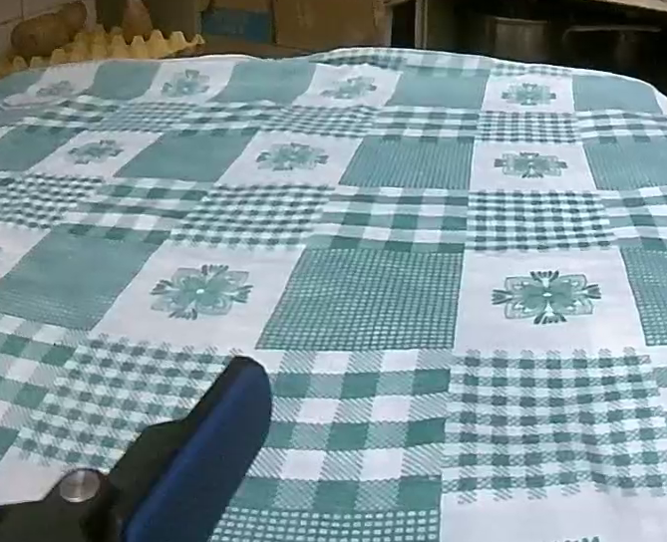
Find the depth of the spot at pixel (101,65).
=> About 23.0 in from the camera.
Roughly how much farther back than the spot at pixel (344,331) is the spot at pixel (70,194)?
=> The spot at pixel (70,194) is farther by 4.7 in.
How far would I have to move to get from the spot at pixel (513,424) to the spot at pixel (128,512) in a straight line?
=> Roughly 6.1 in.
